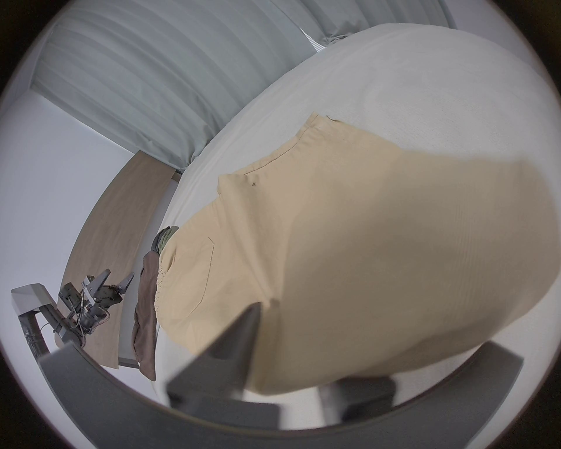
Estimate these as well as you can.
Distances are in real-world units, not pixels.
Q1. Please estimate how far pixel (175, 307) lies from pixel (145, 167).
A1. 133 centimeters

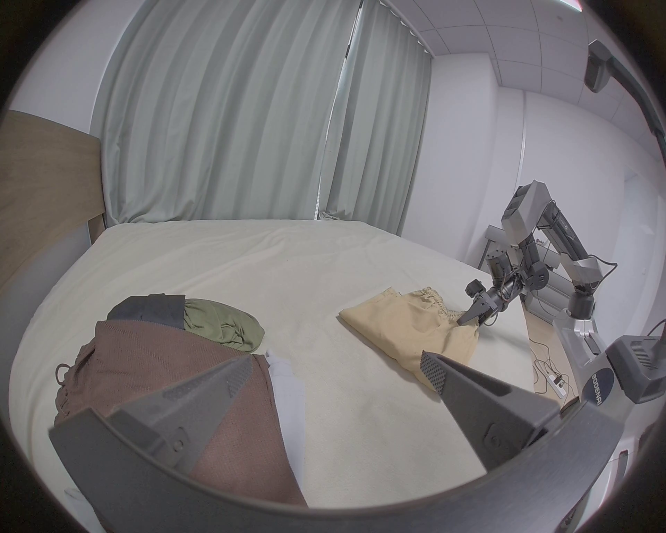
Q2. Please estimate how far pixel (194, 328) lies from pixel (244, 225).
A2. 85 centimeters

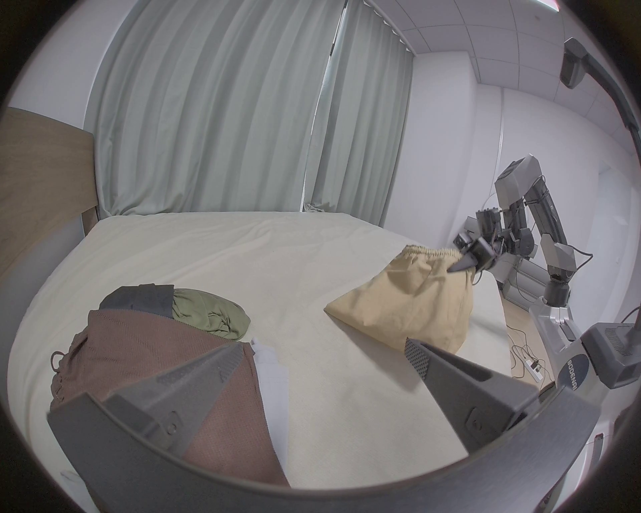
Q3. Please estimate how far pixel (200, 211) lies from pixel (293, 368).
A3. 109 centimeters

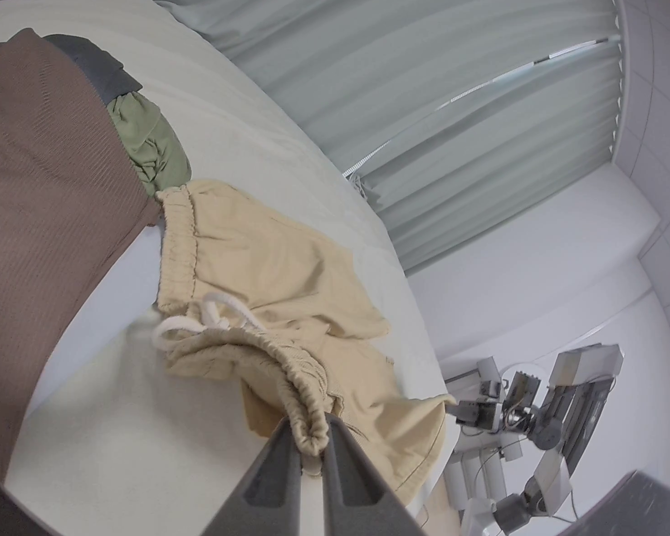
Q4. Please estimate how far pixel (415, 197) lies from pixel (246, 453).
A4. 177 centimeters

